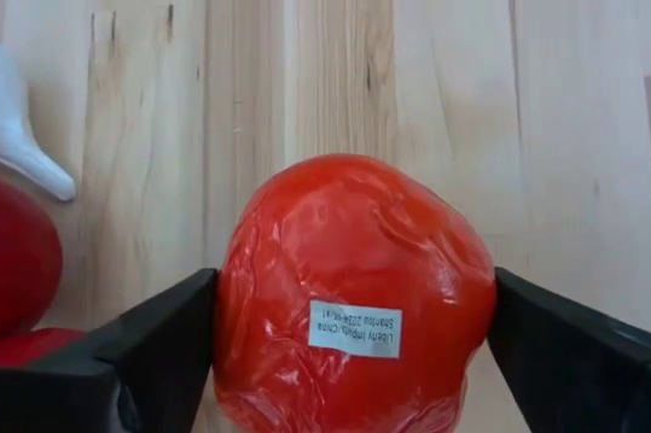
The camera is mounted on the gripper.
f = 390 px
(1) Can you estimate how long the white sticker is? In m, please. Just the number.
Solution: 0.019
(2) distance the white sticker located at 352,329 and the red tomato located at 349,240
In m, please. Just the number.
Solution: 0.019
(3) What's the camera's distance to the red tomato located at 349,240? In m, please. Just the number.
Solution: 0.086
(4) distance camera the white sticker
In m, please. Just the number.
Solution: 0.083
